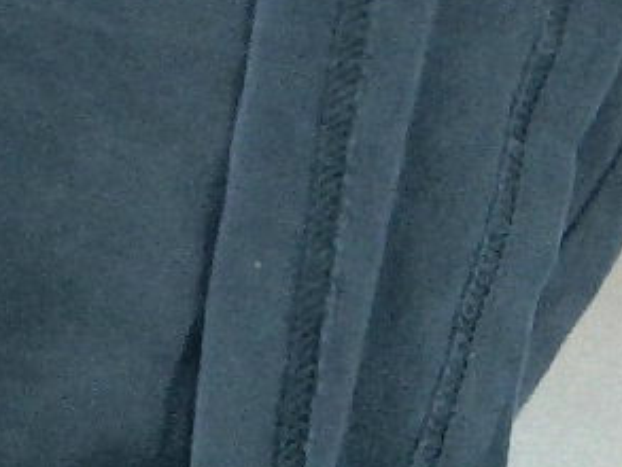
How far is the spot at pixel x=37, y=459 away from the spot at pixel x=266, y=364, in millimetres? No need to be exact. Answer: 45 mm
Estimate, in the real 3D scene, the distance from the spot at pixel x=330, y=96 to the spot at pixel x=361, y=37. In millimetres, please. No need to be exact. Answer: 14 mm
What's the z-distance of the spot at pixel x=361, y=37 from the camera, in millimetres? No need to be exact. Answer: 193 mm
